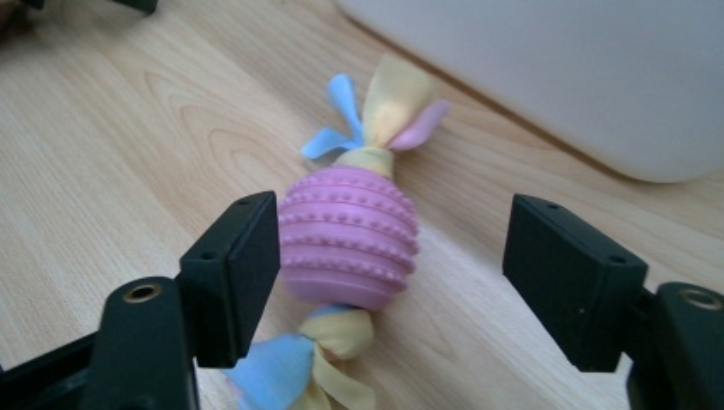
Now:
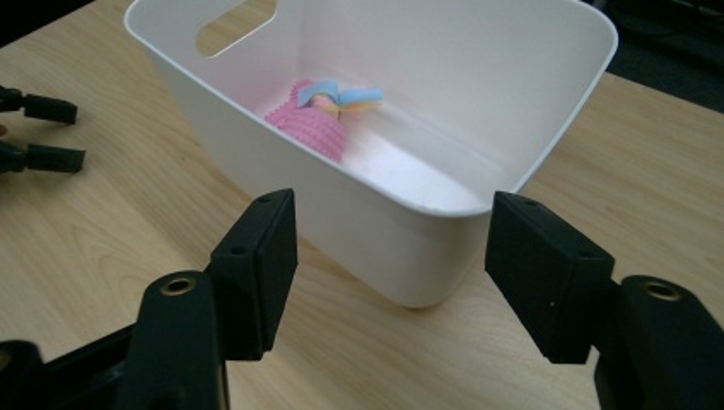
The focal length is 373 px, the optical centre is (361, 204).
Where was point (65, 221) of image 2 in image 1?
[136, 66]
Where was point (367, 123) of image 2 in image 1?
out of view
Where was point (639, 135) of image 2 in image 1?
out of view
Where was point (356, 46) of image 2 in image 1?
out of view
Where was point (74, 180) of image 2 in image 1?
[146, 23]
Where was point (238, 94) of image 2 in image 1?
out of view
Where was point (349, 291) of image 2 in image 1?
[540, 163]
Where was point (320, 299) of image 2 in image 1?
[498, 171]
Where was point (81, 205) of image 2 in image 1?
[155, 50]
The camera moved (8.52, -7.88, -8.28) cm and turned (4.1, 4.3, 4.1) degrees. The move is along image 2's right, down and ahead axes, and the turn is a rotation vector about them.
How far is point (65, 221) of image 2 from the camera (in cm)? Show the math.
Match in image 1: (136, 66)
Lens distortion: small
Without the rotation = (136, 66) rotated by (-4.1, -4.3, -4.1) degrees = (93, 107)
Parallax in y = 107 - 221 = -114 px
Pixels from centre = 107 - 204 = -97 px
Depth = (focal length · move down - pixels from centre · move ahead) / parallax = (373 · (-7.88) - (-97) · (-8.28)) / (-114) = (-2939.24 - 803.16) / (-114) = -3742.4 / (-114) = 32.8 cm
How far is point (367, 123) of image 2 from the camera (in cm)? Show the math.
Match in image 1: out of view, so can't triangulate
Depth ≈ 36.2 cm
